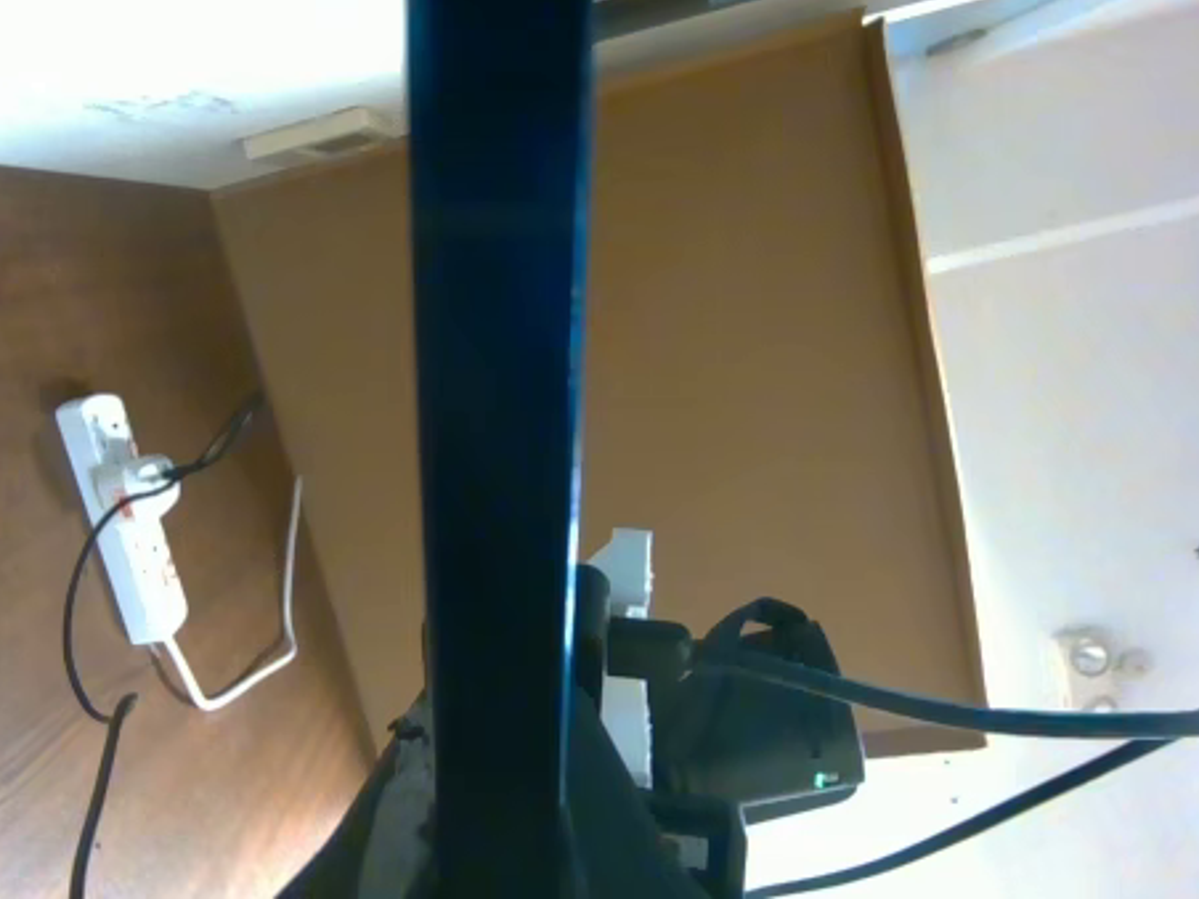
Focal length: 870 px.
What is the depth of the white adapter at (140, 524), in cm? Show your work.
Actual span ≈ 20.6 cm
Opposite edges: (99, 395), (175, 630)
Span in pixels = √((175 - 99)² + (630 - 395)²) = 247 px
Depth = focal length × actual span / span in pixels = 870 × 20.6 / 247 = 72.6 cm
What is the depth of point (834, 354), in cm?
97.2
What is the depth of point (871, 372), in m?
0.971
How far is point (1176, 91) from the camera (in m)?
1.960
